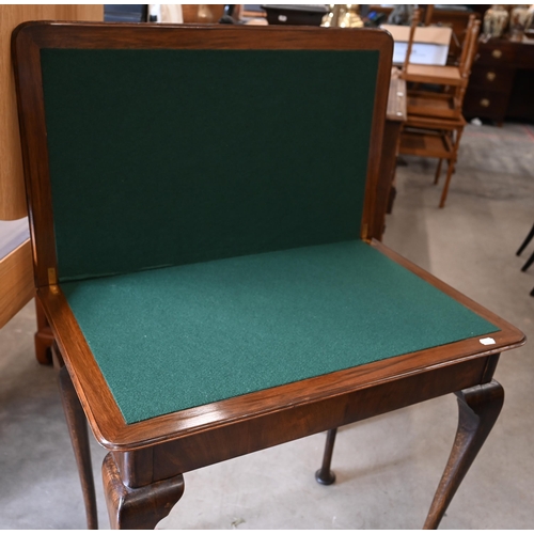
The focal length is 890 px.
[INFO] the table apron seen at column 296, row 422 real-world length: 0.70 m.
